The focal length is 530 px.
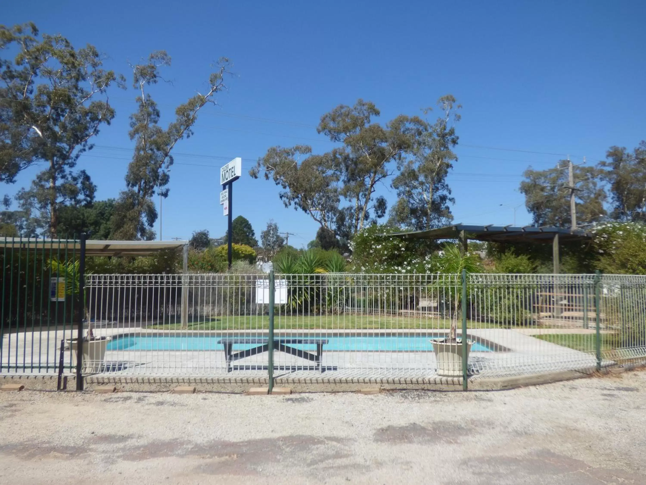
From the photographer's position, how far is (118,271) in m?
20.6

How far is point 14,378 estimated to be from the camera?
898 cm

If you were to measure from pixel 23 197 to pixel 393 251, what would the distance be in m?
27.3

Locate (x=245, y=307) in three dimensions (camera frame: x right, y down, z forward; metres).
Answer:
(-1.43, 1.18, 9.78)

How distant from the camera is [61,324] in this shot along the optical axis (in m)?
17.3

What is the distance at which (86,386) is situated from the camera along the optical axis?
873 centimetres

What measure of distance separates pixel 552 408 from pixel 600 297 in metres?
3.49

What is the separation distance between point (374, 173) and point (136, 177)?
16019 millimetres

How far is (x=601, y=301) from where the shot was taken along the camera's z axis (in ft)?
33.4

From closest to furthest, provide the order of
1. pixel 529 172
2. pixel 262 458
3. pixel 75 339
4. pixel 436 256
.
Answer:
pixel 262 458
pixel 75 339
pixel 436 256
pixel 529 172

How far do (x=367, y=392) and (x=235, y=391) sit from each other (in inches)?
83.7

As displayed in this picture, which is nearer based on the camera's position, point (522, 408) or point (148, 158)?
point (522, 408)

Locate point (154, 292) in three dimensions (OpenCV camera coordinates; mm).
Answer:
(-3677, 1094, 11672)

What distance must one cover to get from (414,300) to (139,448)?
5.30m

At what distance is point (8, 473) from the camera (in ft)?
17.0

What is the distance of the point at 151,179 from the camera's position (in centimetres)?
3528

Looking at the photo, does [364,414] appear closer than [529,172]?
Yes

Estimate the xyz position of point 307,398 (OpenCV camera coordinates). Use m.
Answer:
(-0.24, 2.41, 8.23)

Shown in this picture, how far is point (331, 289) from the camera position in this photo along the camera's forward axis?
9492mm

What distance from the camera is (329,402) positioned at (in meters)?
8.00

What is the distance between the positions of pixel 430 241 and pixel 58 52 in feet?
84.3

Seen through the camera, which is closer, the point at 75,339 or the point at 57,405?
the point at 57,405

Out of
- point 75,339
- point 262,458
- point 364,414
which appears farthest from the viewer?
point 75,339
